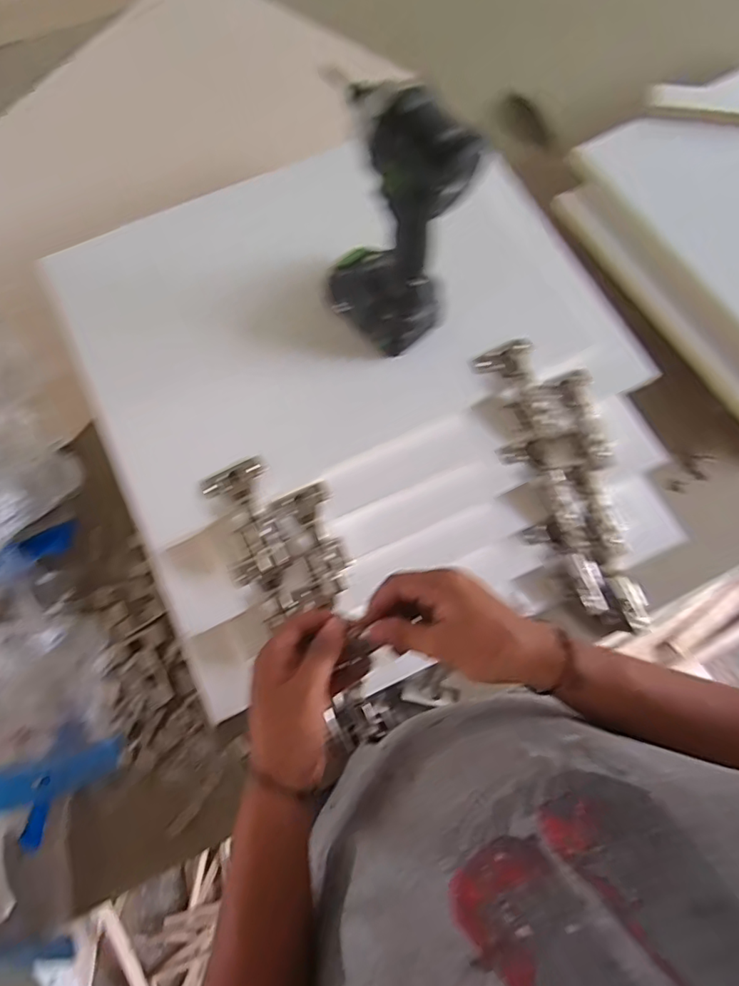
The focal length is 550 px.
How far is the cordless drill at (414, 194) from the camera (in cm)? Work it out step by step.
Opposite edges: (420, 83), (392, 357)
True size ≈ 25.5 cm
Size in pixels = √((420 − 392)² + (357 − 83)²) = 275 px
Depth = focal length × true size / size in pixels = 550 × 25.5 / 275 = 51.0 cm
